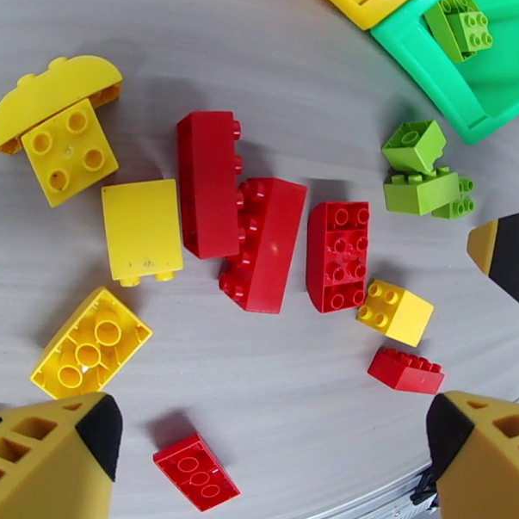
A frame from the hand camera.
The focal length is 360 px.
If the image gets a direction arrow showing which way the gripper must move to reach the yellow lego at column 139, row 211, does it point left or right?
left
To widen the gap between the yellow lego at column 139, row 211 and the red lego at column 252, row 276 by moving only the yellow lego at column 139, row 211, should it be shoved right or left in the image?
left
